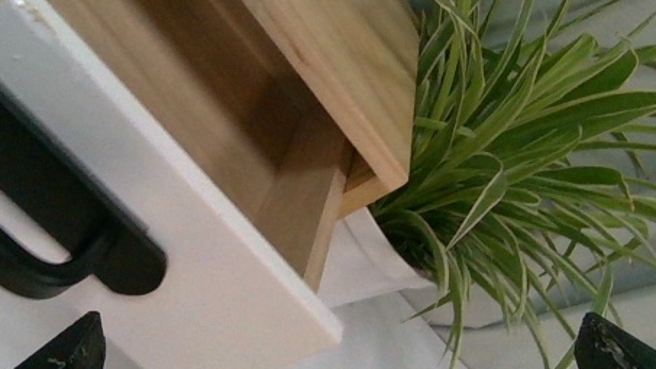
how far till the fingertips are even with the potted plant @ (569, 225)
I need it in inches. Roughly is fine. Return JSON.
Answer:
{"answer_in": 11}
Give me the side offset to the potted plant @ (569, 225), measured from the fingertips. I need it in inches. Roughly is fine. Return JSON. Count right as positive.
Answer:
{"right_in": 8}
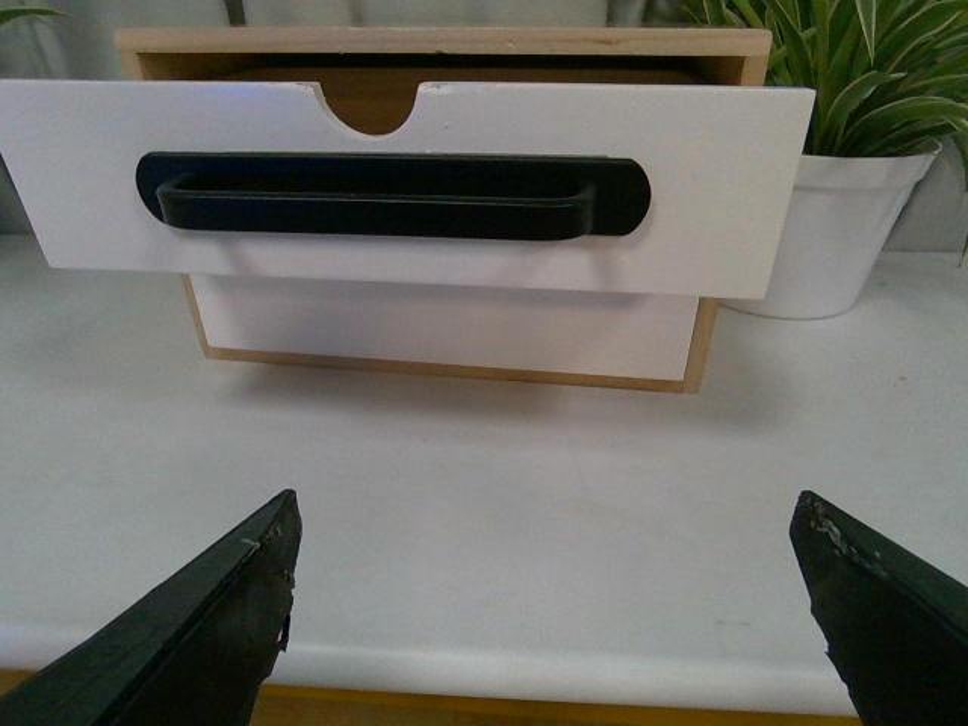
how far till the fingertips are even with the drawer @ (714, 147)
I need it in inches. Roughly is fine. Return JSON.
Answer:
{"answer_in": 6}
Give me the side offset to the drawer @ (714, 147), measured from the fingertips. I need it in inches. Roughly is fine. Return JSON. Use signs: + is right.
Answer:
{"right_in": 3}
